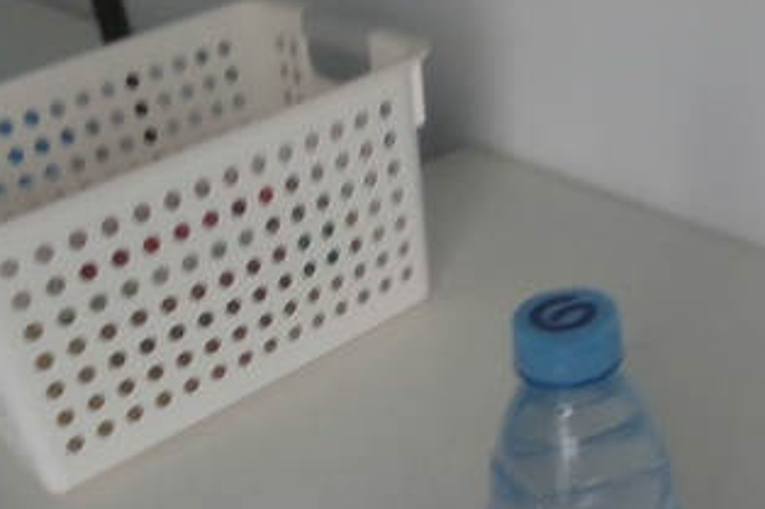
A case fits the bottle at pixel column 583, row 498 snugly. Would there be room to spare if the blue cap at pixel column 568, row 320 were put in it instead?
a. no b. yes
b.
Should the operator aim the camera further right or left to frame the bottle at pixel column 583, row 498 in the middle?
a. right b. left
a.
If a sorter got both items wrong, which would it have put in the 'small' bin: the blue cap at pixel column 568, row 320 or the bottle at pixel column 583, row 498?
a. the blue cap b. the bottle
b.
